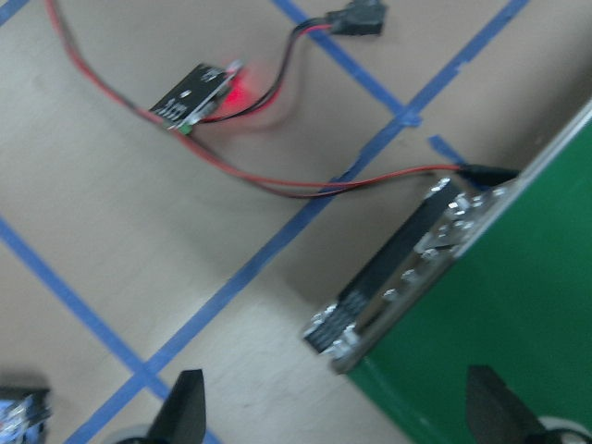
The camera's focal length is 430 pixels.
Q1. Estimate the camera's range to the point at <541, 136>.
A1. ~28.8 centimeters

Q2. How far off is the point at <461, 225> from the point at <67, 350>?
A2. ~24.9 centimeters

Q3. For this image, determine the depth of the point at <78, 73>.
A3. ~28.7 centimeters

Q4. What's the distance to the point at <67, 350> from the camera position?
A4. ~27.1 centimeters

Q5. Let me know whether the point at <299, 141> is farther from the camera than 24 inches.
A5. Nope

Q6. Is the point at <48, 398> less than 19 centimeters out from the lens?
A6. Nope

